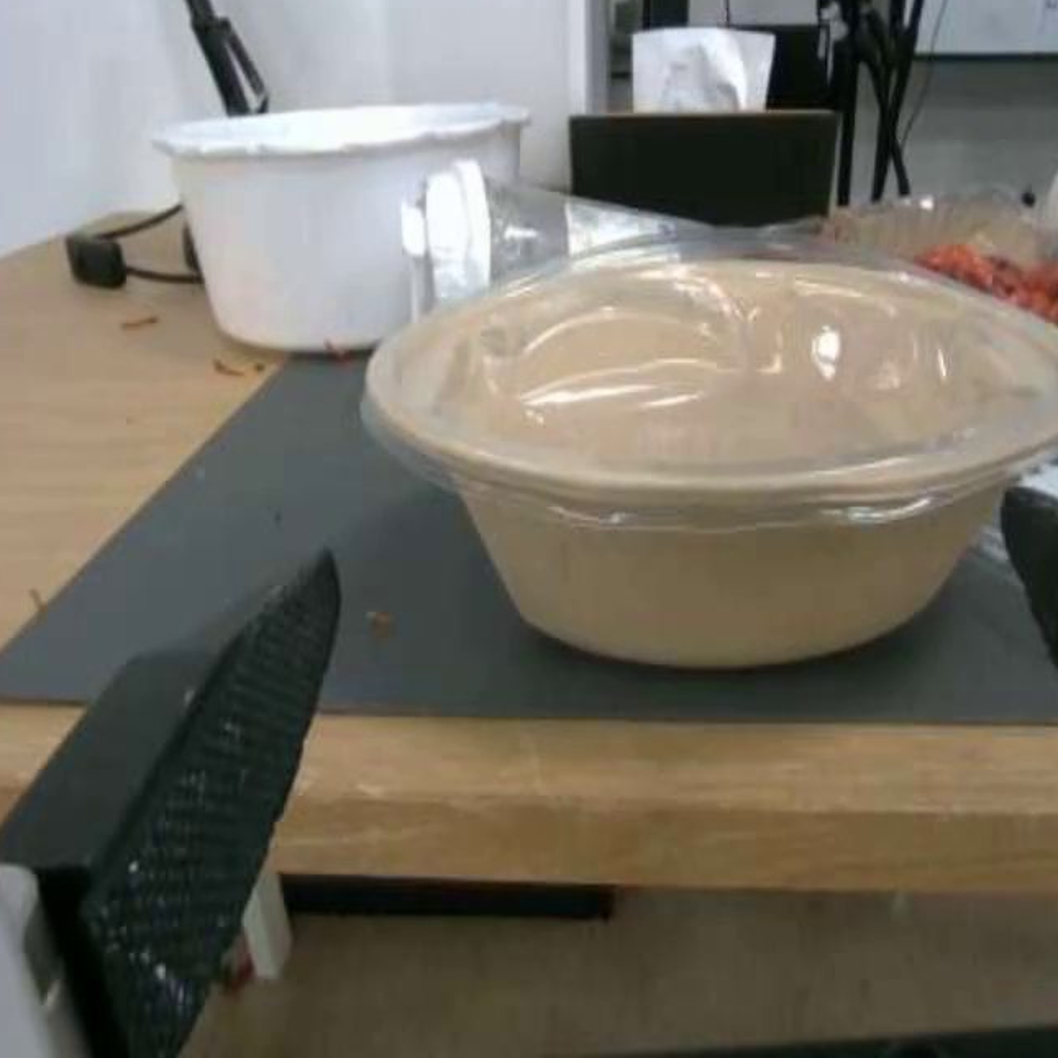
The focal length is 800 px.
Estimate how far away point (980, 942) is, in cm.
108.0
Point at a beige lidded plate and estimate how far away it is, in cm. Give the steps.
Position in the image: (730, 435)
Endpoints: (727, 251), (745, 666)
Size in pixels = sqrt((745 - 727)^2 + (666 - 251)^2) = 415 px
Actual size ≈ 12.8 cm
Depth = focal length * actual size / size in pixels = 800 * 12.8 / 415 = 24.7 cm
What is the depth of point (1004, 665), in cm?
23.3
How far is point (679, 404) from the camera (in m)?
0.268
